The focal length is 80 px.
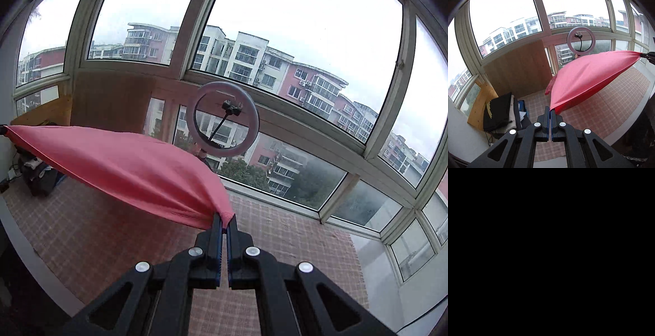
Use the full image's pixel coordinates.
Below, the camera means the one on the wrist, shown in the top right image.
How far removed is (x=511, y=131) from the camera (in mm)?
62

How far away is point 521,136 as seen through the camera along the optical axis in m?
0.062

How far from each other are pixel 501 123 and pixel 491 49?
0.596m

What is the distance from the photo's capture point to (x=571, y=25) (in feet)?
1.695

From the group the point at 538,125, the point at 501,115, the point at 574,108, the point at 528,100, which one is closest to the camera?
the point at 538,125

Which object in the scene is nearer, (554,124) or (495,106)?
(554,124)

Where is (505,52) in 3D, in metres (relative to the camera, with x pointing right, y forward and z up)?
(-0.336, 0.491, 0.261)

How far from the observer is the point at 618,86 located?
513 mm

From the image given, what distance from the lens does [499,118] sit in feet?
1.122

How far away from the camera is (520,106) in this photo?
49.9 cm

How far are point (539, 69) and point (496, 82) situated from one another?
0.398 metres

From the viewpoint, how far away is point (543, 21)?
0.423m

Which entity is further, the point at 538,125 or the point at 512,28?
the point at 512,28

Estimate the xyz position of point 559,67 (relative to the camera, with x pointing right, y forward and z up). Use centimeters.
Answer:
(9.0, 77.3, 20.5)

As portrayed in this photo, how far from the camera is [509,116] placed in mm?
373

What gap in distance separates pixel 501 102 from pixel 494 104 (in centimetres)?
5.9

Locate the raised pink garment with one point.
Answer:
[585,80]

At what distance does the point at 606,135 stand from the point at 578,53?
0.617 m
